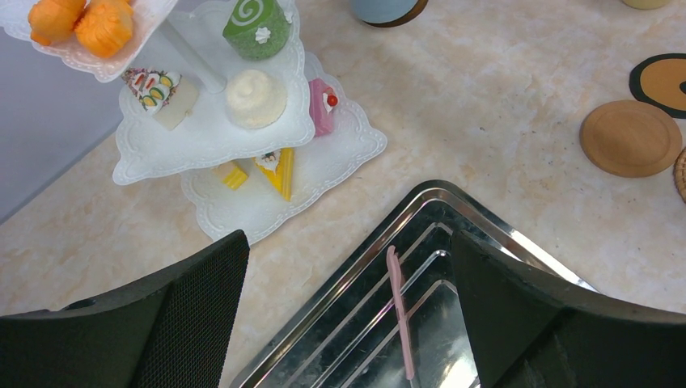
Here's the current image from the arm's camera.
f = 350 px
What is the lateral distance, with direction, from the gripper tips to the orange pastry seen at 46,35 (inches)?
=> Left: 7.1 in
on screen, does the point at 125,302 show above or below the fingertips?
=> Below
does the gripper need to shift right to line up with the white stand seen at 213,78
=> No
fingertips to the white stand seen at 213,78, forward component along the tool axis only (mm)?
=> Approximately 220 mm
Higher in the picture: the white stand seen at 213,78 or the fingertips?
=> The white stand seen at 213,78
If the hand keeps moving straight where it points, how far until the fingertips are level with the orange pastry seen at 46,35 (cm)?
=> Approximately 12.3 cm
